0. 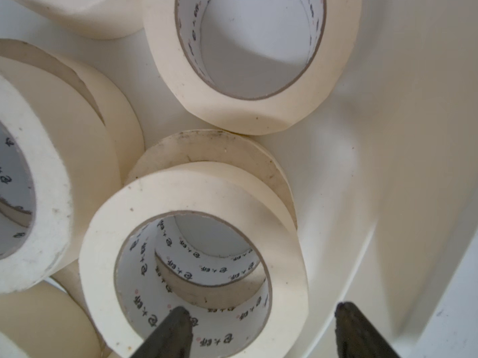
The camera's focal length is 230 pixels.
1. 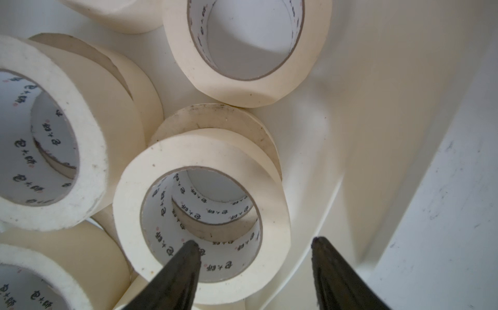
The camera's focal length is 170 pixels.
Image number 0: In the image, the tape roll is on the left.
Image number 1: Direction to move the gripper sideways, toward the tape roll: left.
